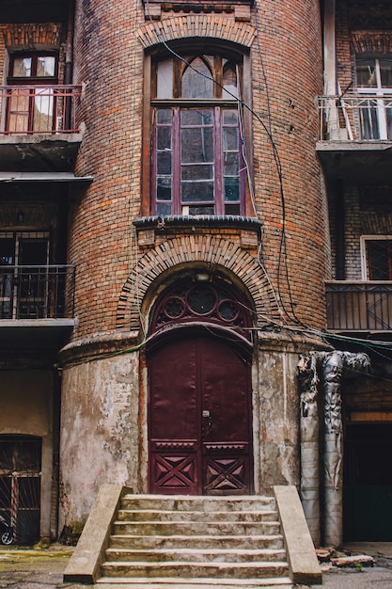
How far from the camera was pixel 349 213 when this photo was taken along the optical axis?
13750 millimetres

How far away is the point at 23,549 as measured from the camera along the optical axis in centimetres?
1134

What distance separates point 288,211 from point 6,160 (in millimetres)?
5767

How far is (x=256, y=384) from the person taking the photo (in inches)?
433

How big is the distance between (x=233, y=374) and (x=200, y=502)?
7.48ft

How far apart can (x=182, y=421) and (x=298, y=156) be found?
5222 millimetres

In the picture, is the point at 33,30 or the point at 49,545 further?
the point at 33,30

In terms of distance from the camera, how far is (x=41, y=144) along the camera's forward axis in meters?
12.6

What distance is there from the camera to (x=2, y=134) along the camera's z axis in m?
13.4

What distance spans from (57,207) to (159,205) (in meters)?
2.70

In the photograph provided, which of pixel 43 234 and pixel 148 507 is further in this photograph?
pixel 43 234

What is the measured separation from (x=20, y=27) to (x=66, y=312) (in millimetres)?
6570

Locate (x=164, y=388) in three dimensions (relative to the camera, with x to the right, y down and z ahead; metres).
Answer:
(-0.51, 1.54, 11.05)

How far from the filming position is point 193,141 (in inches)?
476

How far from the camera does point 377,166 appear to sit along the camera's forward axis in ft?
43.8

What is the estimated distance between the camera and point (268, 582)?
805 centimetres

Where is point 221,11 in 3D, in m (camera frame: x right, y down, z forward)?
(0.47, -5.24, 12.42)

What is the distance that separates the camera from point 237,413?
10969 mm

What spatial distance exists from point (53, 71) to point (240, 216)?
19.7 feet

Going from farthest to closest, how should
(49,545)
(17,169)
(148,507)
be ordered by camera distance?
(17,169) > (49,545) > (148,507)

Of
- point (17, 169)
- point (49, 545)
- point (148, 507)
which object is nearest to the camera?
point (148, 507)

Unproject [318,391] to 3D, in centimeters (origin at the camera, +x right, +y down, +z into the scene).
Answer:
(198, 157, 1084)
